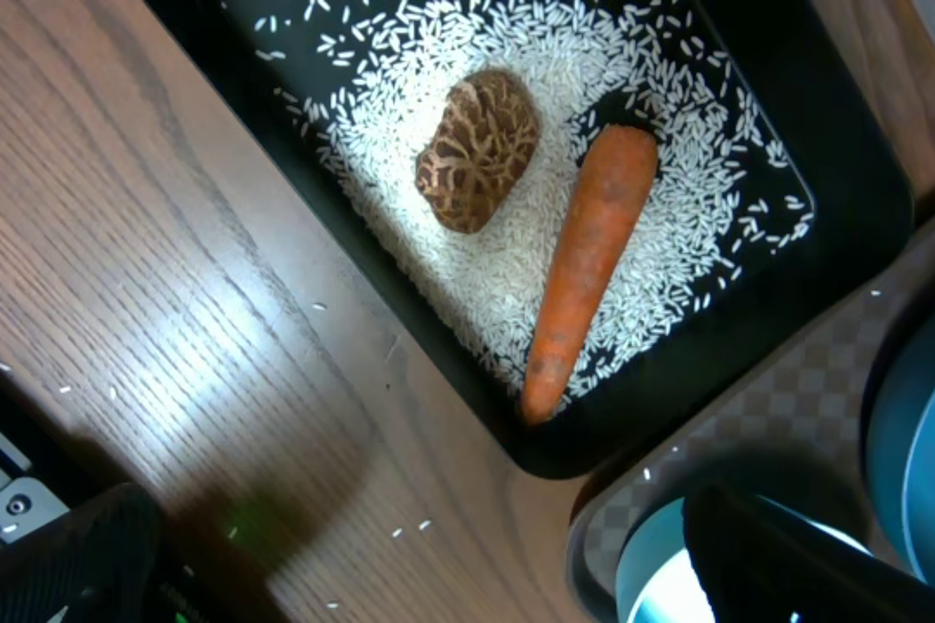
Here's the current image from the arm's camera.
Question: Which half of the photo, left or right, would you crop off to keep the carrot?
Answer: left

Question: Suppose the robot wants the carrot to leave its view as fast as possible. Should it rotate the camera left or right?
Answer: left

